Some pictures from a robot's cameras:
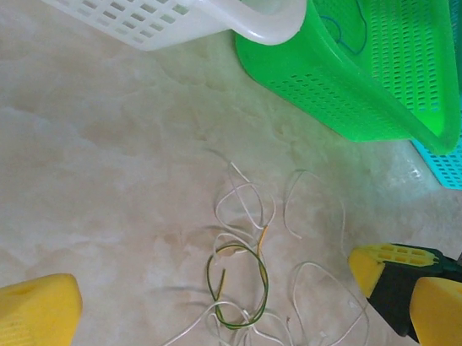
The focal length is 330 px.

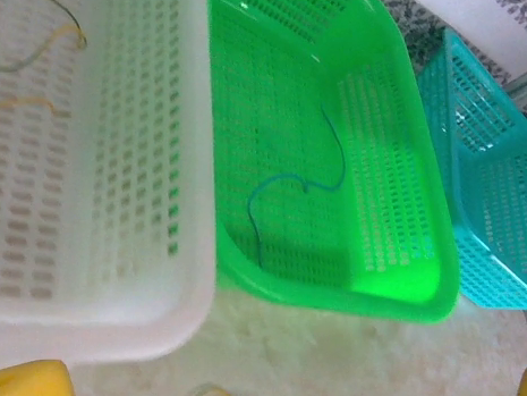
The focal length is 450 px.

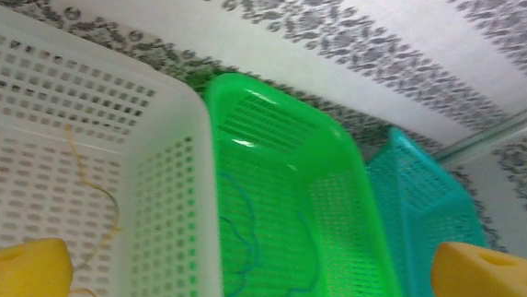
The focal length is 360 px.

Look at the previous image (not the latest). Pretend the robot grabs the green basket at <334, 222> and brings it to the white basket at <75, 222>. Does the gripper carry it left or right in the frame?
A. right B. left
B. left
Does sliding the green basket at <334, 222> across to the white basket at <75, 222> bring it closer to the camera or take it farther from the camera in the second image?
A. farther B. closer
B. closer
